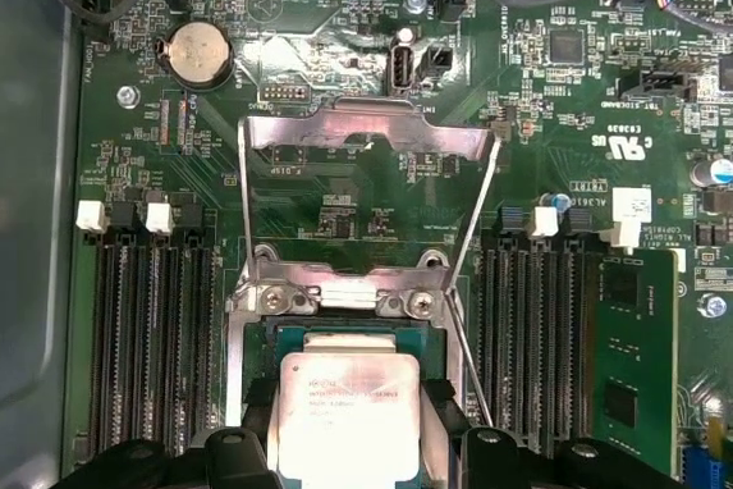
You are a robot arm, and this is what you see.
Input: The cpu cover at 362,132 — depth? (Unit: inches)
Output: 6.5 in.
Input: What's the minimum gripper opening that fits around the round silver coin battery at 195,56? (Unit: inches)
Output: 0.9 in.
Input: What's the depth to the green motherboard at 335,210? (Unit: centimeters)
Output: 16.6 cm.
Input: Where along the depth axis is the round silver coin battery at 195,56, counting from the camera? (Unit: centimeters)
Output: 16.3 cm.
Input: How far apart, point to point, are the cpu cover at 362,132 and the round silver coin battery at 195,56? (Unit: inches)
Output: 2.3 in.
